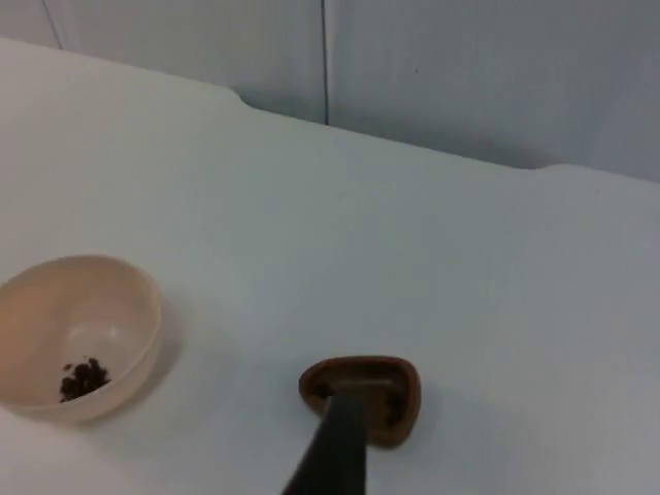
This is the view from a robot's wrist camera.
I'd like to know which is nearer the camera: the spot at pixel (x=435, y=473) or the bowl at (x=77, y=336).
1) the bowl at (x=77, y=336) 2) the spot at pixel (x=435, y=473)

2) the spot at pixel (x=435, y=473)

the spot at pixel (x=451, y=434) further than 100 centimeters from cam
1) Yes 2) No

2) No

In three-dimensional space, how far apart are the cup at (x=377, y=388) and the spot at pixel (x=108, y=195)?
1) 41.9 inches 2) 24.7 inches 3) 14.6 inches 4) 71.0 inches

3) 14.6 inches

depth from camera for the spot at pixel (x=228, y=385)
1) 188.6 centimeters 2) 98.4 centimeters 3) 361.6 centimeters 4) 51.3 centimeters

4) 51.3 centimeters

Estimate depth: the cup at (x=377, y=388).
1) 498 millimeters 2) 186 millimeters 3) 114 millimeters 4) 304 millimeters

1) 498 millimeters

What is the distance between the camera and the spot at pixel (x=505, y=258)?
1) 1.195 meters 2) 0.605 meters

2) 0.605 meters

